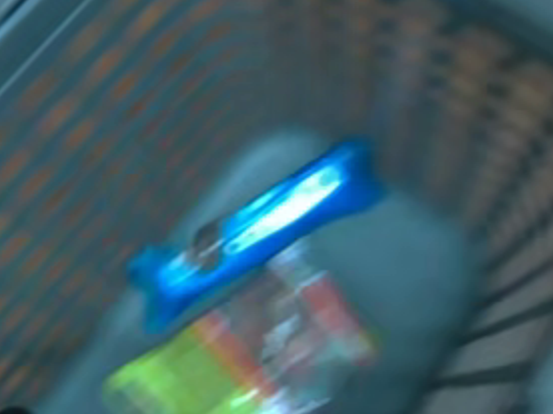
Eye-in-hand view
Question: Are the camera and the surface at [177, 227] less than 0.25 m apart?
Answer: no

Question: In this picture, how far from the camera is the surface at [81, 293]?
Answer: 0.480 m

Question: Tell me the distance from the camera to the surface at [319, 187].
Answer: 0.494 m

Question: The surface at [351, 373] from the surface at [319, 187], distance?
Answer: 0.141 m

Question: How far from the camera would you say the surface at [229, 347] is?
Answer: 0.487 m

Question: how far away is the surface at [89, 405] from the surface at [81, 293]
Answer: 0.089 m

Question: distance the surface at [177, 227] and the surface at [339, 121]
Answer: 0.153 m

